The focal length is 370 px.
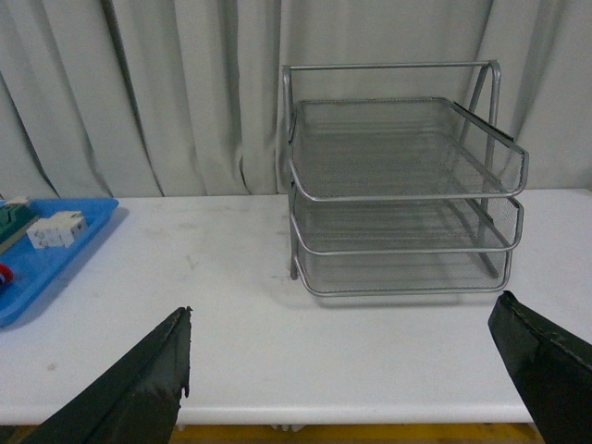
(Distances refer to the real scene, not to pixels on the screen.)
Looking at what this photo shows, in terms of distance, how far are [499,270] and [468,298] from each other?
58 millimetres

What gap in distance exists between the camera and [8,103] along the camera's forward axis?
64.1 centimetres

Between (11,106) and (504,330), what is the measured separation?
0.821m

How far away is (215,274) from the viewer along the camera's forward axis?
54.9cm

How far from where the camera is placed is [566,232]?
61.2cm

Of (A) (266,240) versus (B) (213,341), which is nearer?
(B) (213,341)

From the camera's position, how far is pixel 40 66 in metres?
0.605

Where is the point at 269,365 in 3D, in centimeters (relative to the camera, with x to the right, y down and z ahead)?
(-3.0, 15.4, 40.7)

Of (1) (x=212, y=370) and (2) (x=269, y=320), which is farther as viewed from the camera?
(2) (x=269, y=320)

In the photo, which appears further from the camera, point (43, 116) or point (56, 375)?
point (43, 116)

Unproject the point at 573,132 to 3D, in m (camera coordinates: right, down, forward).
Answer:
(0.508, -0.173, 0.671)

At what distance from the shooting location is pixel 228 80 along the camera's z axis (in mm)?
631

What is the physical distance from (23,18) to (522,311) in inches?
30.04

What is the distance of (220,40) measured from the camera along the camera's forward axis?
58.8 cm

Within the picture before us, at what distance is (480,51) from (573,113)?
0.217m

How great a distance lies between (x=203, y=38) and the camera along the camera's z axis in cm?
58.1

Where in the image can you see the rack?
(402,184)

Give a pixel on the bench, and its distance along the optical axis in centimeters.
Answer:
(230, 351), 42.5 centimeters

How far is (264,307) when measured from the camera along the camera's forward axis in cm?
48.7
